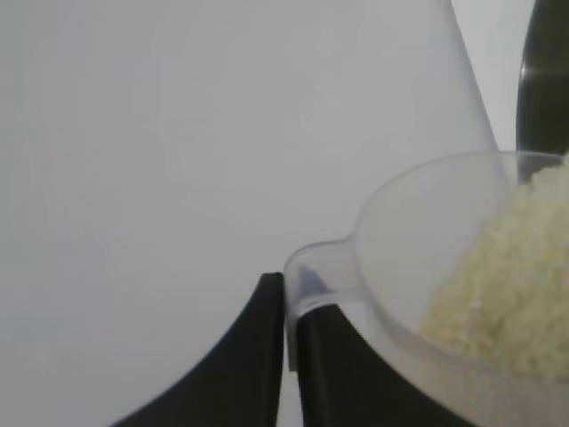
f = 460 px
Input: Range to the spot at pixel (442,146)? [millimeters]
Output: 529
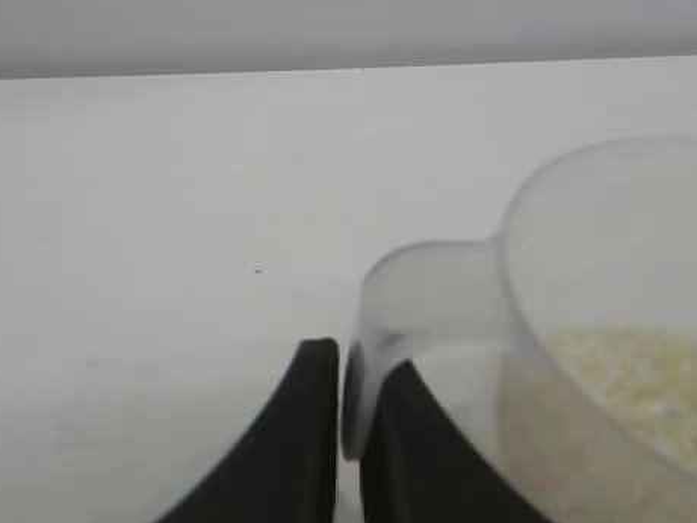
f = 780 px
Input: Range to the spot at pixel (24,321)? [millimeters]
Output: 190
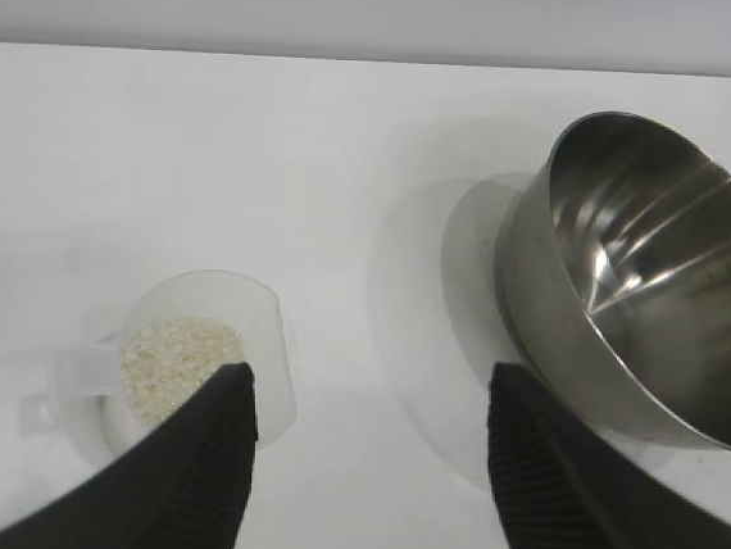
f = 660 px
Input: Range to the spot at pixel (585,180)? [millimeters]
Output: 439
